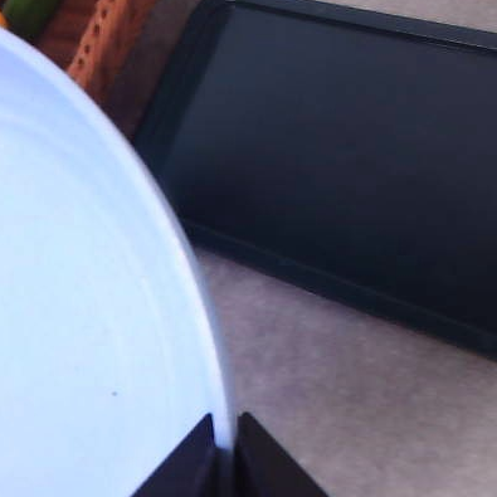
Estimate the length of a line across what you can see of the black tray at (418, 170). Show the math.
True span ≈ 16.6 cm
Edges: (331, 297), (431, 23)
Span in pixels = √((431 − 331)² + (297 − 23)²) = 292 px
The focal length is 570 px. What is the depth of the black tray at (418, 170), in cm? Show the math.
Distance = focal length × true span ÷ span in pixels = 570 × 16.6 ÷ 292 = 32.4 cm
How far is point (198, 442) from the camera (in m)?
0.104
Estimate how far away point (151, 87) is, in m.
0.377
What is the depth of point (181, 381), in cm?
13.5
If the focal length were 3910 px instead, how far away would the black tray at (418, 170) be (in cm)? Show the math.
Distance = focal length × true span ÷ span in pixels = 3910 × 16.6 ÷ 292 = 222.3 cm
